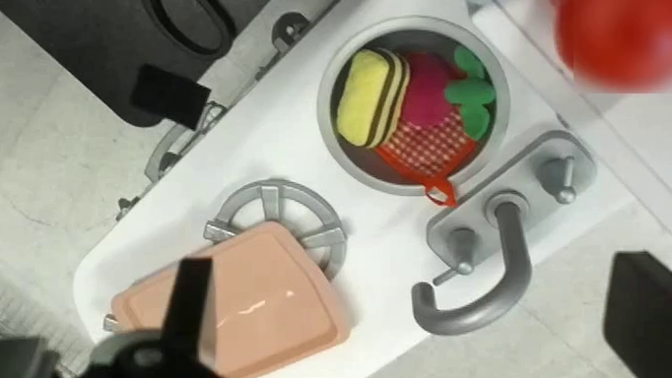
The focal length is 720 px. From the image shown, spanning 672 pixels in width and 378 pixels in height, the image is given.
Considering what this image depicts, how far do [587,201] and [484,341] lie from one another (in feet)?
2.128

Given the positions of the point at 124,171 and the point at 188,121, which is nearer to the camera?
the point at 188,121

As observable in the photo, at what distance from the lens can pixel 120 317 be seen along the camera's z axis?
0.752 meters

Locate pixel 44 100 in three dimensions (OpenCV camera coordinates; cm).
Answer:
(-49.1, -14.9, 119.2)

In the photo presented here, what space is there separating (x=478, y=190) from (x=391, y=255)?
0.107 m

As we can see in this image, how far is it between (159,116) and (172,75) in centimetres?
2.5

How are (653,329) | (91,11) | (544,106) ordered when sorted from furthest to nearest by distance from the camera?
(544,106) > (91,11) > (653,329)

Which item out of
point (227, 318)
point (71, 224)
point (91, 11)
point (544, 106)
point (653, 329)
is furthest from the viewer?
point (71, 224)

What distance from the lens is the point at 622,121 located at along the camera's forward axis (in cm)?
23.3

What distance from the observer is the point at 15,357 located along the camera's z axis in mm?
108

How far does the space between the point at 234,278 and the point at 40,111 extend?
669 millimetres

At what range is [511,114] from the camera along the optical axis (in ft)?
2.094

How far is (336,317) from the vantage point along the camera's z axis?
709mm

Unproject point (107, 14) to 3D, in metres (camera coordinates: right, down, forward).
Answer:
(-0.120, -0.092, 0.376)

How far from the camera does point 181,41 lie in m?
0.371

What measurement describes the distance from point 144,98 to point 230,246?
0.329m

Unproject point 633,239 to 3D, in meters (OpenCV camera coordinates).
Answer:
(0.447, 0.077, 1.129)

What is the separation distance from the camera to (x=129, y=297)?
74.6 centimetres

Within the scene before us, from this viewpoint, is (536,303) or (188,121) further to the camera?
(536,303)

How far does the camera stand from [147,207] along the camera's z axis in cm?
72.5

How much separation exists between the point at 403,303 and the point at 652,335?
1.890ft

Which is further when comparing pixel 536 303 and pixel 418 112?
pixel 536 303

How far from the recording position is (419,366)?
1.287 metres
